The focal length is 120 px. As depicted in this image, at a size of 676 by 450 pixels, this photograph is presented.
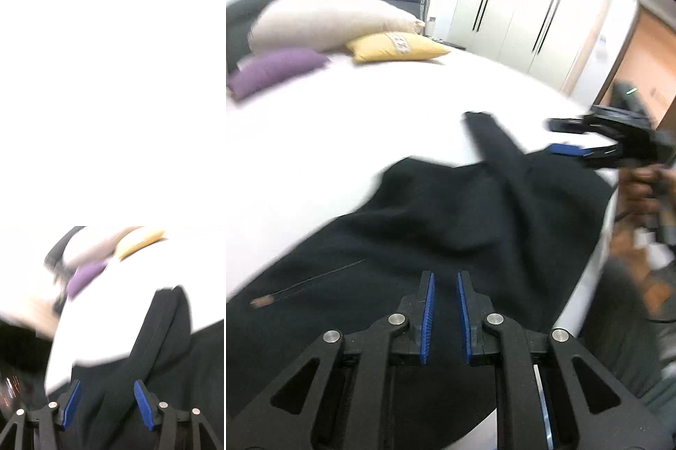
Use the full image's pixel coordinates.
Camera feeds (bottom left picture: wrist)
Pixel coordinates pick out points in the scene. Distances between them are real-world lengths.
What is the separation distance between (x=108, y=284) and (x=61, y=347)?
1.276 feet

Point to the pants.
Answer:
[165,362]

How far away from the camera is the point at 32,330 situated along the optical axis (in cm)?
112.2

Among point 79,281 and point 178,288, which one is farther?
point 79,281

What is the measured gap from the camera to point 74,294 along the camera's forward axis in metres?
0.886

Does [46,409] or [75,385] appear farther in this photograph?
[75,385]

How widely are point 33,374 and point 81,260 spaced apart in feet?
4.361

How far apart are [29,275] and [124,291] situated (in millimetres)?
2088

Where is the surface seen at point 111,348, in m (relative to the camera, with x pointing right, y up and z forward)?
(-0.001, -0.028, 0.304)

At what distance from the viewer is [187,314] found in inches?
8.43

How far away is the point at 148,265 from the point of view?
427 mm

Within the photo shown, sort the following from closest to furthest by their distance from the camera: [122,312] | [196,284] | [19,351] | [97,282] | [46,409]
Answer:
[46,409] → [196,284] → [122,312] → [97,282] → [19,351]

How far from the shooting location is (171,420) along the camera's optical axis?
2.19 inches

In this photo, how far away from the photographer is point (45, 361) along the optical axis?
1093mm

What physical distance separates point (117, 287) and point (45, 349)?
1.044 meters

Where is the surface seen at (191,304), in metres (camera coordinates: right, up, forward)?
(0.178, 0.081, 0.218)

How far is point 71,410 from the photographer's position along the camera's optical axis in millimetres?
73

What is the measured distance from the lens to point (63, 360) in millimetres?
454
